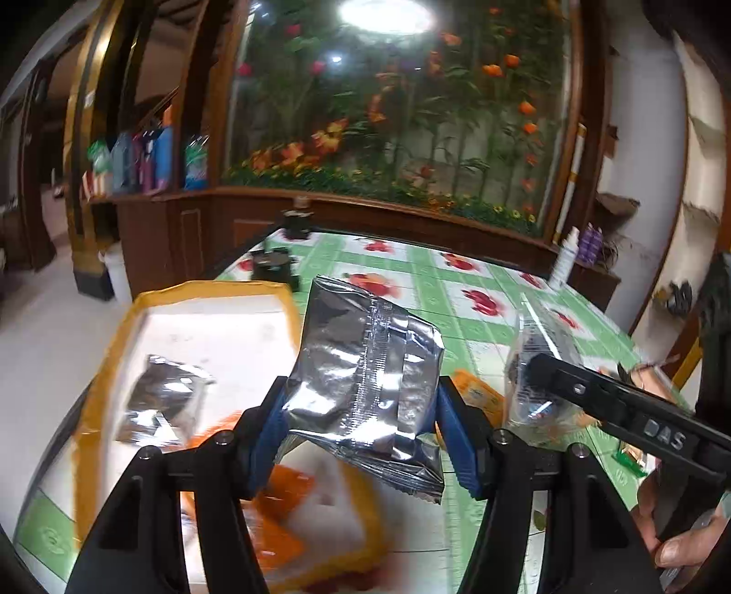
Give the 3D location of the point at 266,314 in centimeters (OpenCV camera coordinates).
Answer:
(-11.6, 0.8, 32.1)

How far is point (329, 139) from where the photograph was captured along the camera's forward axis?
1.12 meters

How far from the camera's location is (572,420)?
133 mm

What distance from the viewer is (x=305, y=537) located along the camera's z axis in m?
0.13

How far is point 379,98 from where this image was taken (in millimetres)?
1031

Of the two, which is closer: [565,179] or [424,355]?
[424,355]

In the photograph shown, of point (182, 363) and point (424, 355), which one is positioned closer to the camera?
point (424, 355)

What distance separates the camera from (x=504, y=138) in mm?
1123

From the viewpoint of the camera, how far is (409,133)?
1.14 metres

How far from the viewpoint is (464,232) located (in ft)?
4.27

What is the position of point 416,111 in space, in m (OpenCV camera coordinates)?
(0.249, -0.921, 1.070)

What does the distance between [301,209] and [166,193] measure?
41.92 inches

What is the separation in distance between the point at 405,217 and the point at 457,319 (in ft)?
3.21

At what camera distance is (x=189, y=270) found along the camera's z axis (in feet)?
4.33

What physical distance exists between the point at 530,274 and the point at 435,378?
2.400 ft

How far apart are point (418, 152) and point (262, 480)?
4.636 ft

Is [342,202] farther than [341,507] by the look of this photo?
Yes
